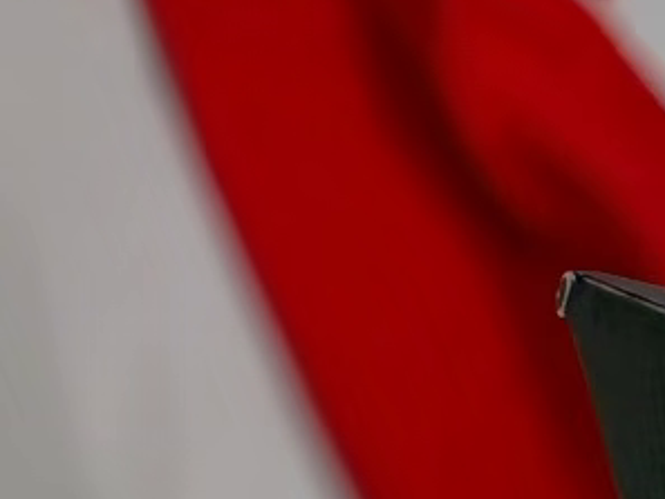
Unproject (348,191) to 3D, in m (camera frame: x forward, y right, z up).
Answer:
(0.243, 0.004, 0.016)

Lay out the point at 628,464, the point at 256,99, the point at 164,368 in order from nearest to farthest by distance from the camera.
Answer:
the point at 628,464 < the point at 164,368 < the point at 256,99

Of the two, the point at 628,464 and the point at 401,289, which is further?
the point at 401,289

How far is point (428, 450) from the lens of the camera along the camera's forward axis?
197mm

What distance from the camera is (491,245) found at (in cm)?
24.8

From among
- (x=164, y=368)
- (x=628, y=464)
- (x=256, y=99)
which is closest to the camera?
(x=628, y=464)

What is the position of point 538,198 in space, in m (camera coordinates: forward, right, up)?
(0.255, 0.056, 0.014)

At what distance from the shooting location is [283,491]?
0.572 ft

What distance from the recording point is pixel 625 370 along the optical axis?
3.63 inches

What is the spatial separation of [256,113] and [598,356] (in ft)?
0.545

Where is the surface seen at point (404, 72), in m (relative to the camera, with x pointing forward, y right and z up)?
(0.289, 0.022, 0.057)

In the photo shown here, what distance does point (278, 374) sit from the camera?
0.634 ft

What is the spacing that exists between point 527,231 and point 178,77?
107mm

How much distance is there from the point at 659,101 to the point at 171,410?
20.8cm

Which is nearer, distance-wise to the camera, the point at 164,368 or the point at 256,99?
the point at 164,368

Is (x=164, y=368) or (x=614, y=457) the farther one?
(x=164, y=368)

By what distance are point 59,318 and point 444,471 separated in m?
0.089

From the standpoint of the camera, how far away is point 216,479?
0.170 metres

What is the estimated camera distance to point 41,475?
0.512 feet

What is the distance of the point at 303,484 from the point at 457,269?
0.083 metres

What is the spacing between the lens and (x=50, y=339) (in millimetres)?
176

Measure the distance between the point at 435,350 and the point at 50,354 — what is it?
9.3 cm

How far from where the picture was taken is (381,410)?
0.654 ft
